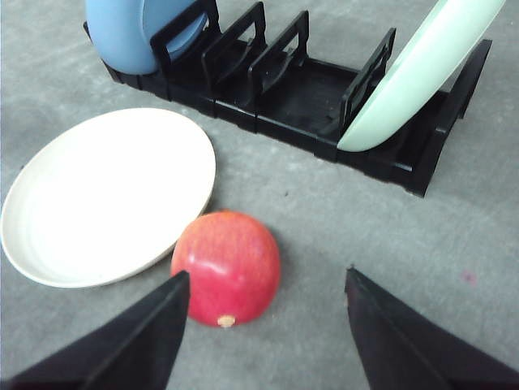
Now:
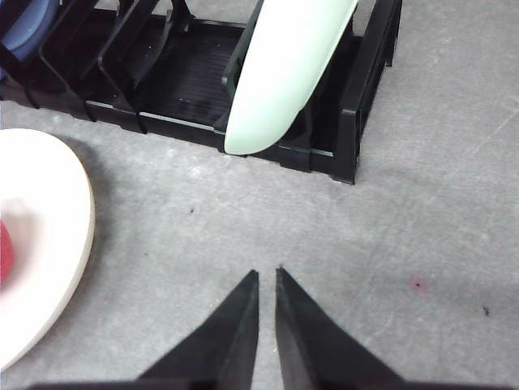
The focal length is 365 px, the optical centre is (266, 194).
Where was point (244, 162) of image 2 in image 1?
[333, 167]
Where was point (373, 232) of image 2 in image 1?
[435, 234]
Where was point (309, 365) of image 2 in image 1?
on the gripper
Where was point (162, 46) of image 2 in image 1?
[283, 72]
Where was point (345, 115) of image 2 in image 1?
[436, 134]
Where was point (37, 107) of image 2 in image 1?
[170, 100]
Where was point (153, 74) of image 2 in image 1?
[271, 91]
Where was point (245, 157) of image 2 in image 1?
[336, 162]
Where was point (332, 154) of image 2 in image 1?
[411, 169]
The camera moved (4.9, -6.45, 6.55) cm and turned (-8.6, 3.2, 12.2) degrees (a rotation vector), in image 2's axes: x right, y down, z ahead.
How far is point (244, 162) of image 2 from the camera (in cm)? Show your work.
Match in image 1: (333, 167)
Lens distortion: small
With the camera's turn undone = (333, 167) rotated by (8.6, -3.2, -12.2) degrees = (300, 100)
Parallax in y = 100 - 162 = -62 px
Pixels from centre = 100 - 194 = -94 px
Depth = (focal length * move down - pixels from centre * move ahead) / parallax = (365 * (-6.45) - (-94) * 6.55) / (-62) = (-2354.25 - (-615.7)) / (-62) = -1738.55 / (-62) = 28.0 cm
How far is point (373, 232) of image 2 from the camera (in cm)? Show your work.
Match in image 1: (435, 234)
Lens distortion: small
With the camera's turn undone = (435, 234) rotated by (8.6, -3.2, -12.2) degrees = (410, 145)
Parallax in y = 145 - 232 = -87 px
Pixels from centre = 145 - 194 = -49 px
Depth = (focal length * move down - pixels from centre * move ahead) / parallax = (365 * (-6.45) - (-49) * 6.55) / (-87) = (-2354.25 - (-320.95)) / (-87) = -2033.3 / (-87) = 23.4 cm
